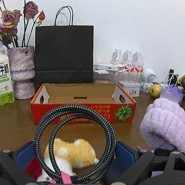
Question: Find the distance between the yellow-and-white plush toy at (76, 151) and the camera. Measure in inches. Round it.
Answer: 11 inches

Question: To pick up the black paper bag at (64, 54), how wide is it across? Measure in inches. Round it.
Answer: 10 inches

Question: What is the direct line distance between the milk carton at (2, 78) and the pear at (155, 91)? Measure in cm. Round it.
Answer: 71 centimeters

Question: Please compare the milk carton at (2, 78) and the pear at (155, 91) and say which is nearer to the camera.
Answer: the milk carton

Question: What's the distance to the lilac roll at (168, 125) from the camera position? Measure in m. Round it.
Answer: 0.13 meters

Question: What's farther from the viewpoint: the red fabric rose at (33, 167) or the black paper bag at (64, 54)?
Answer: the black paper bag

